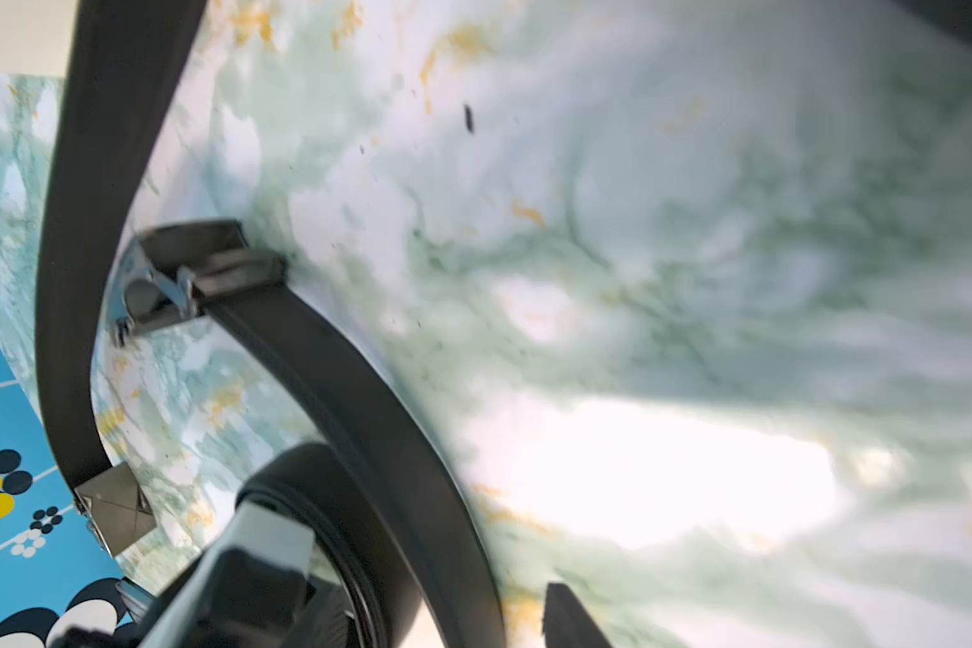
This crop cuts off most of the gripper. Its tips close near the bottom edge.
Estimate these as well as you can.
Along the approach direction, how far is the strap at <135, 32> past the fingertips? approximately 11.2 centimetres
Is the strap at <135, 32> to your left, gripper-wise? yes
